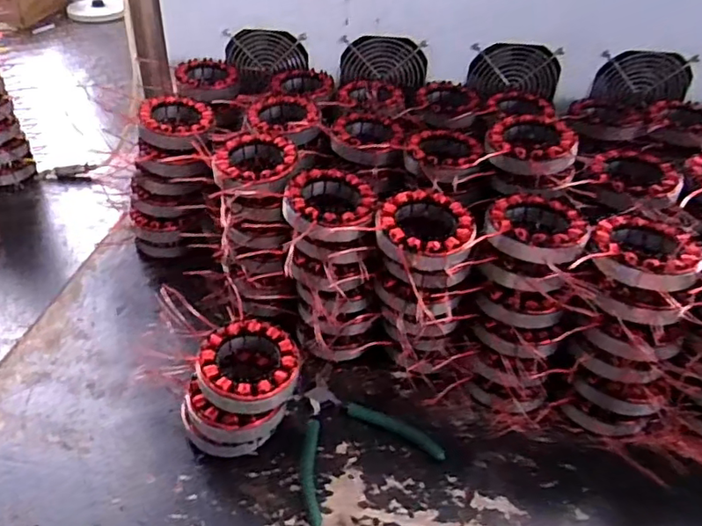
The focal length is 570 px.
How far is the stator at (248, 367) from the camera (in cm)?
50.1
